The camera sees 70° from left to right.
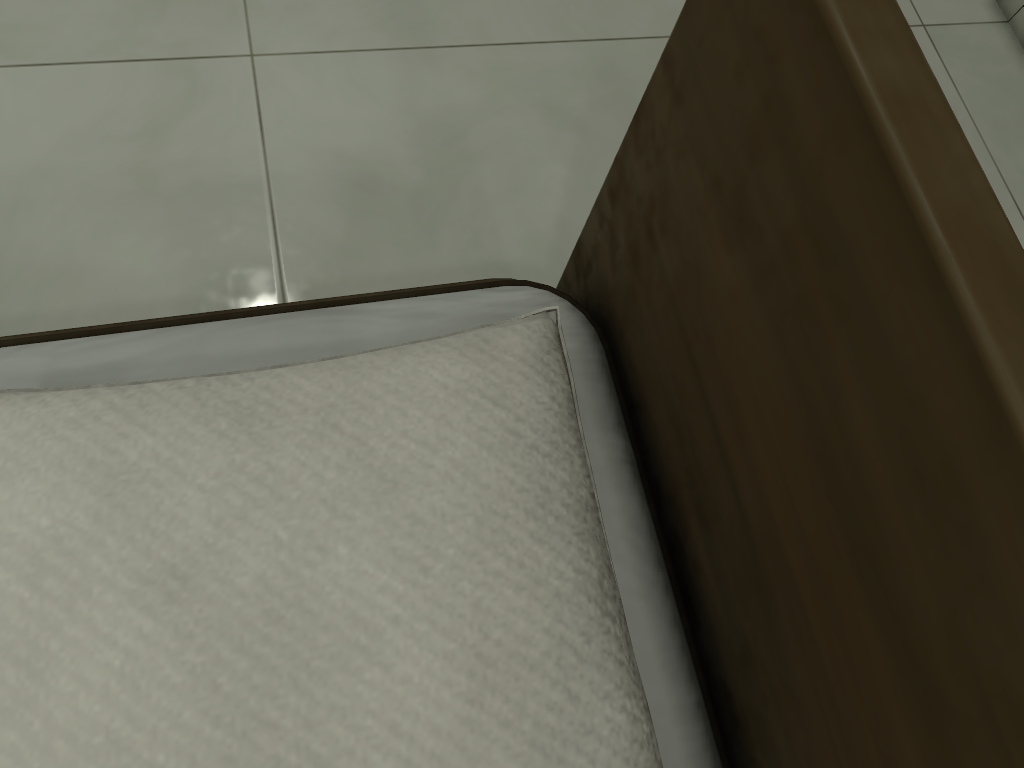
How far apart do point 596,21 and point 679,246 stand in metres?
0.911

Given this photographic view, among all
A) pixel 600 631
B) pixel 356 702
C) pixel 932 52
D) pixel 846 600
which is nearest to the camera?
pixel 356 702

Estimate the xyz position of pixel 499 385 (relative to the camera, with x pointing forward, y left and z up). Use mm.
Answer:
(452, 8, -1)

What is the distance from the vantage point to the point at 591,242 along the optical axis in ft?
2.100

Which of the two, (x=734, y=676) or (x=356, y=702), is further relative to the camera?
(x=734, y=676)

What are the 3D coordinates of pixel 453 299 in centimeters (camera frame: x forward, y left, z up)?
(60.5, 4.8, 7.0)

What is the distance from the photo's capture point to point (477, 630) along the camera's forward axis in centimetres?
36.9

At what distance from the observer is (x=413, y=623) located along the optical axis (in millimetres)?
364

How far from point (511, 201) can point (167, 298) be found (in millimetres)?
488

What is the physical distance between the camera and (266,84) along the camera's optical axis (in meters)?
1.079

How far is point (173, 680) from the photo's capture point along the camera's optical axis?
33.9 centimetres

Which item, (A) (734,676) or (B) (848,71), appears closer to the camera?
(B) (848,71)

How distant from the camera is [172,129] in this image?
102.6 cm

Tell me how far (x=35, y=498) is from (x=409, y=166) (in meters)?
0.798

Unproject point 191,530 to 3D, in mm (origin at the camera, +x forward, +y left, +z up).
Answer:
(370, 162, -74)

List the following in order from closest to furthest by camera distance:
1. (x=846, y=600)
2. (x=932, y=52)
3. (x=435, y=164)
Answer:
(x=846, y=600)
(x=435, y=164)
(x=932, y=52)

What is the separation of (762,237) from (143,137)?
0.933 meters

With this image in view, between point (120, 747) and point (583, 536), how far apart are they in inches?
9.75

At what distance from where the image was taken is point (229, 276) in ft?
3.152

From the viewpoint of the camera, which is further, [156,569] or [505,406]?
[505,406]

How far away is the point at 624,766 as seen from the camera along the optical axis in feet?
1.234

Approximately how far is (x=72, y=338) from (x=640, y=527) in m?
0.455

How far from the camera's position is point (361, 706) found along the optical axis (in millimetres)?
346
